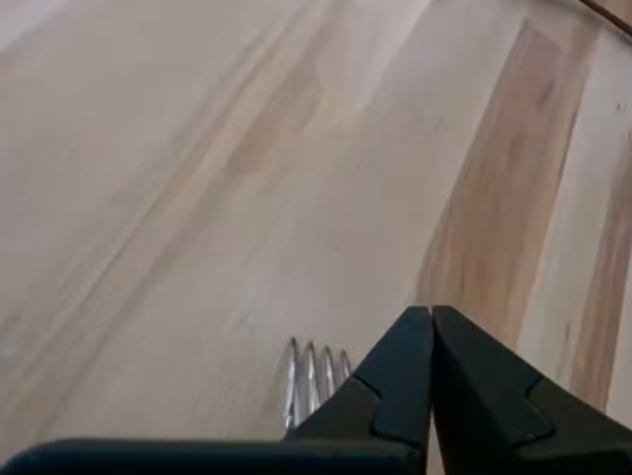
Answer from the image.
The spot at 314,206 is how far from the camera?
Depth: 17.5 cm.
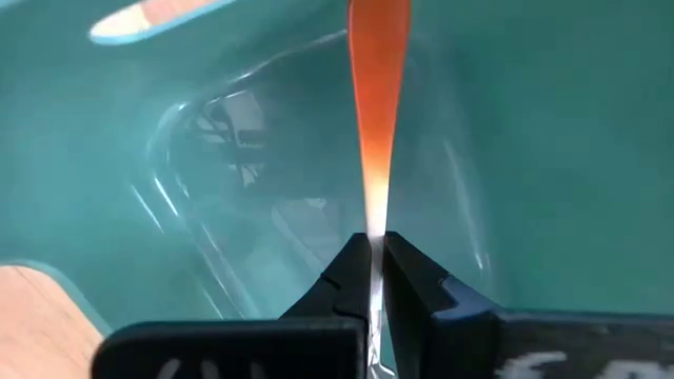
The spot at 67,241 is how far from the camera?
Depth: 13.4 cm.
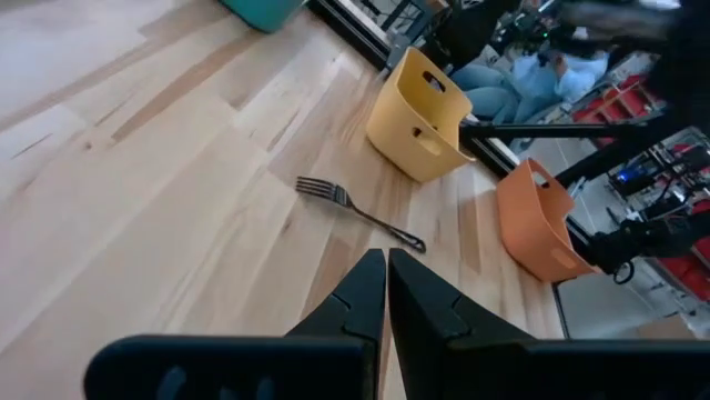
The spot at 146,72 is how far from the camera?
Depth: 30.8 cm.
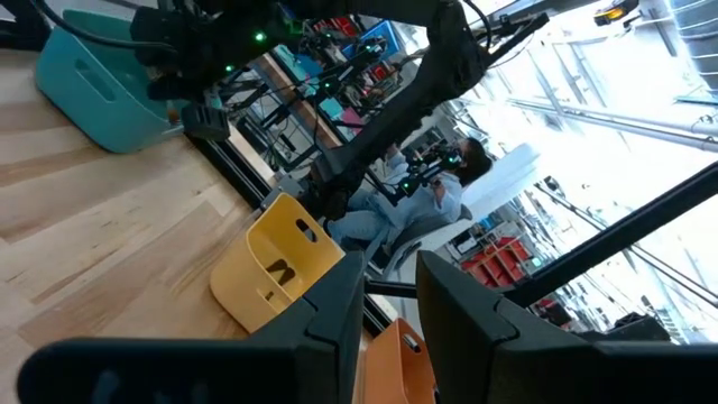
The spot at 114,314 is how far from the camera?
Depth: 29.9 cm.
